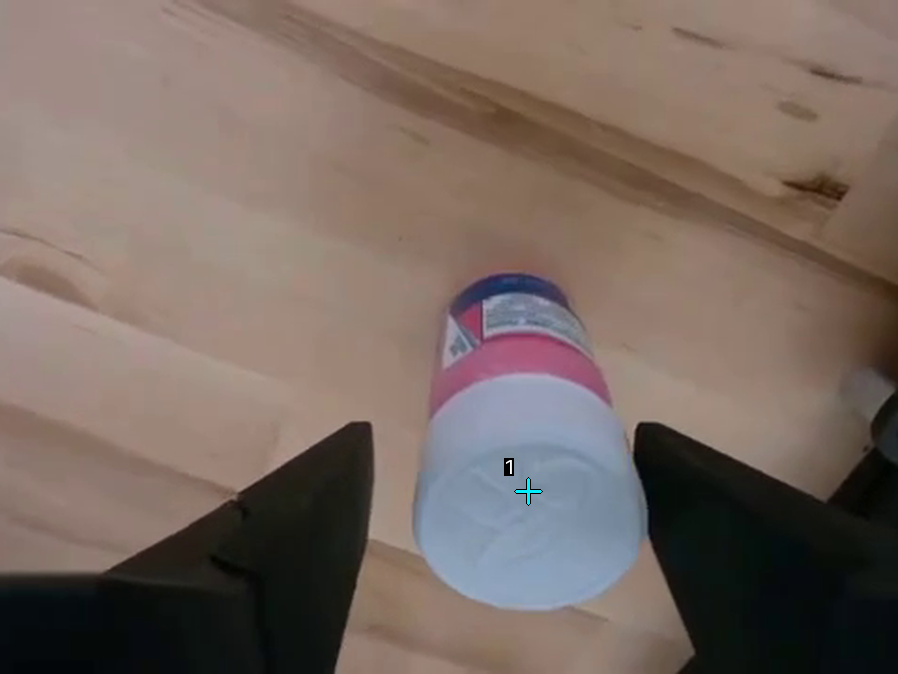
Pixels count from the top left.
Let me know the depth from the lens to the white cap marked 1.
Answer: 0.092 m
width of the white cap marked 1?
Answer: 0.035 m
